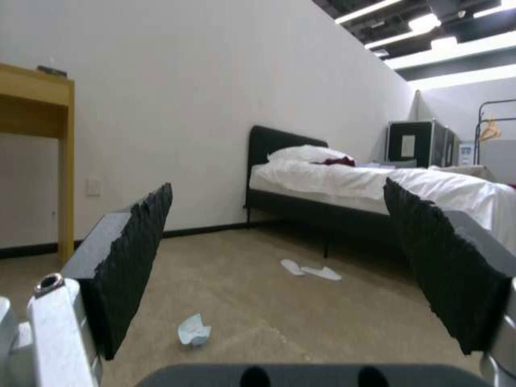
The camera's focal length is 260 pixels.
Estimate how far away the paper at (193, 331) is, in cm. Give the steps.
Physical size ≈ 10.1 cm
Opposite edges: (184, 321), (203, 343)
Size in pixels = √((203 - 184)² + (343 - 321)²) = 29 px
Distance = focal length · physical size / size in pixels = 260 · 10.1 / 29 = 90.6 cm
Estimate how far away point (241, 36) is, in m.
2.570
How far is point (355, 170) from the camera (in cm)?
191.6
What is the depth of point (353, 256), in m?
2.095
